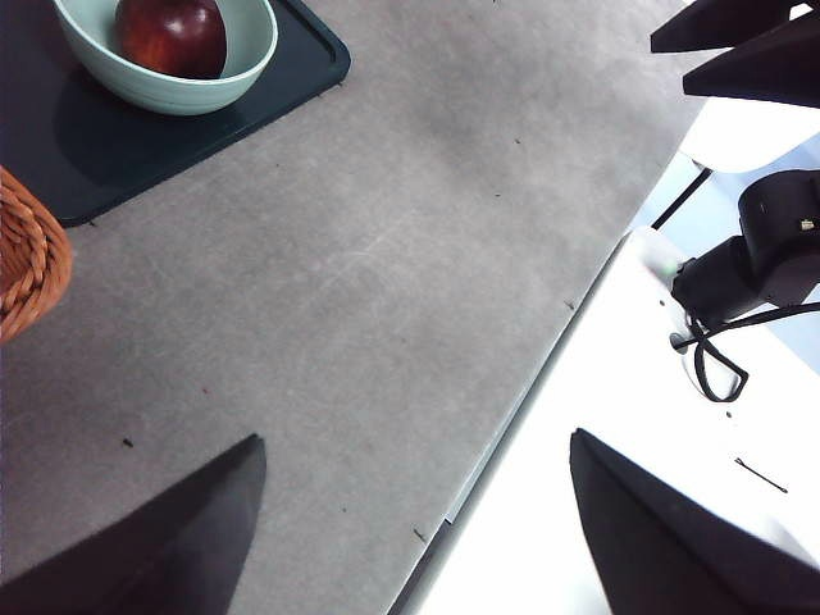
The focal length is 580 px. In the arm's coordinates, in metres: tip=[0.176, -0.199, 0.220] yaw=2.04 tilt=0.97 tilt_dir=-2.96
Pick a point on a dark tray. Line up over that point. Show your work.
Dark tray: at (86, 150)
Going straight down, the gripper lands at: (262, 575)
Offset right in the image ≈ -0.132 m
Offset up in the image ≈ 0.211 m
Image right, in the arm's axes = (cos(yaw), sin(yaw)) = (cos(2.04), sin(2.04)) = (-0.452, 0.892)
Image up, in the arm's axes = (-sin(yaw), cos(yaw)) = (-0.892, -0.452)
Move = offset right × image right + offset up × image up = -0.132 × (-0.452, 0.892) + 0.211 × (-0.892, -0.452) = (-0.129, -0.213) m
New position = tip + move = (0.176, -0.199) + (-0.129, -0.213) = (0.047, -0.412) m
Length of the move = √((-0.129)² + (-0.213)²) = 0.249 m
Lined up before moving (within 0.02 m)? 0.249 ≥ 0.02, so no
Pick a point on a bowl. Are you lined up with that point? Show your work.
Bowl: at (223, 90)
Going straight down, the gripper lands at: (262, 575)
Offset right in the image ≈ -0.067 m
Offset up in the image ≈ 0.245 m
Image right, in the arm's axes = (cos(yaw), sin(yaw)) = (cos(2.04), sin(2.04)) = (-0.452, 0.892)
Image up, in the arm's axes = (-sin(yaw), cos(yaw)) = (-0.892, -0.452)
Move = offset right × image right + offset up × image up = -0.067 × (-0.452, 0.892) + 0.245 × (-0.892, -0.452) = (-0.188, -0.171) m
New position = tip + move = (0.176, -0.199) + (-0.188, -0.171) = (-0.012, -0.370) m
Length of the move = √((-0.188)² + (-0.171)²) = 0.254 m
Lined up (within 0.02 m)? 0.254 ≥ 0.02, so no
